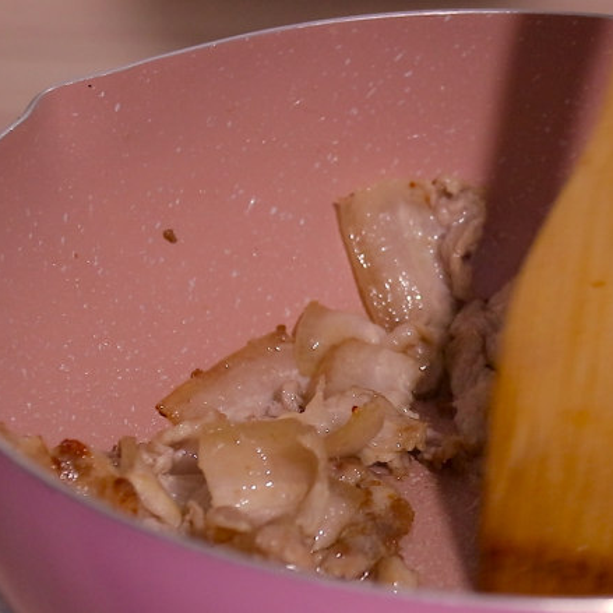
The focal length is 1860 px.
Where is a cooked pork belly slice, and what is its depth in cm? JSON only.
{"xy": [414, 254], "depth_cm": 44.7}
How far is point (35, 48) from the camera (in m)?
0.574
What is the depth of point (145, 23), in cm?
58.4
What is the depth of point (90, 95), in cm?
40.3
